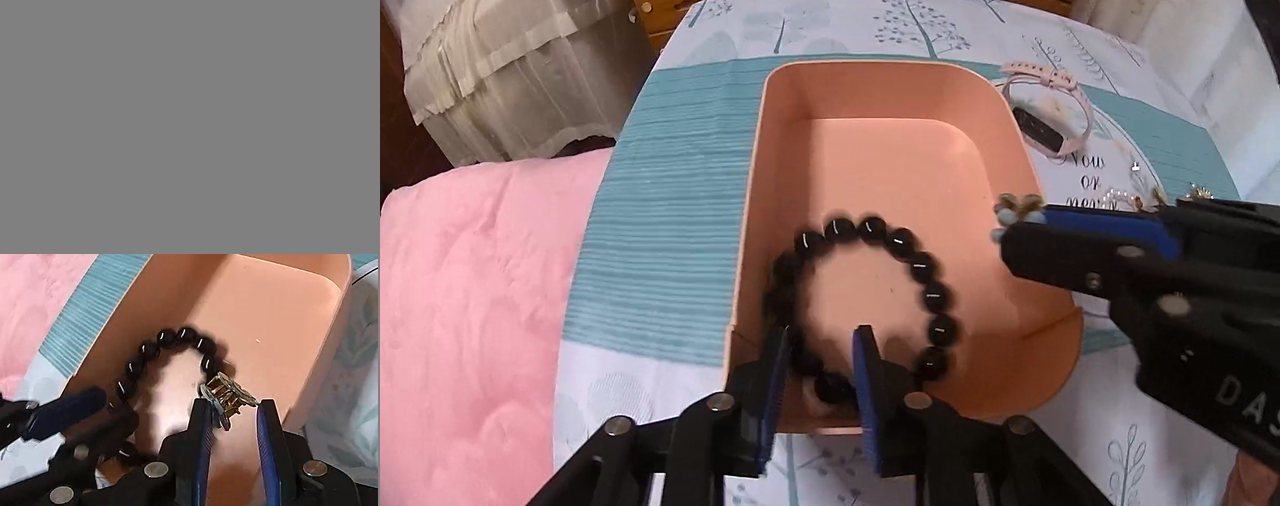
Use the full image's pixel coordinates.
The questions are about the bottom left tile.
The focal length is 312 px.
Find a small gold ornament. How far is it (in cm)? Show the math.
Pixel: (226, 397)
Edge pixels: (208, 380), (237, 414)
Size in the image = √((237 − 208)² + (414 − 380)²) = 45 px
Actual size ≈ 1.9 cm
Distance = focal length × actual size ÷ size in the image = 312 × 1.9 ÷ 45 = 13.2 cm
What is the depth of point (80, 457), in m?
0.117
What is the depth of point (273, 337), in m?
0.191
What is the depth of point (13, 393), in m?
0.445
